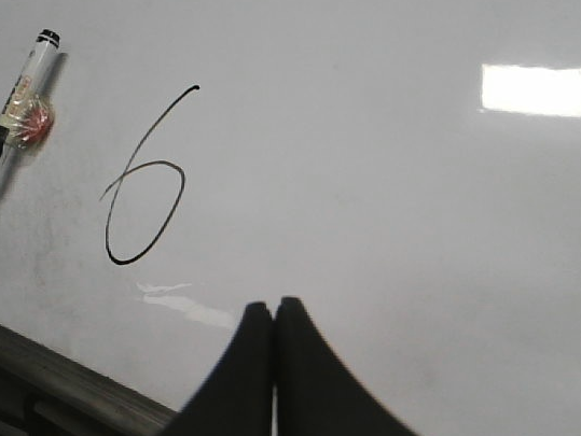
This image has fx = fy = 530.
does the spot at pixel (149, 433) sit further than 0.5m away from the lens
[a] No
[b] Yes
a
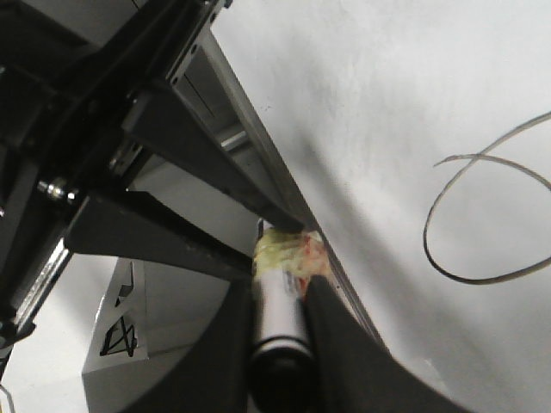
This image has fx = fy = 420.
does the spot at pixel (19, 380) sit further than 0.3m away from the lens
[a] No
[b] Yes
b
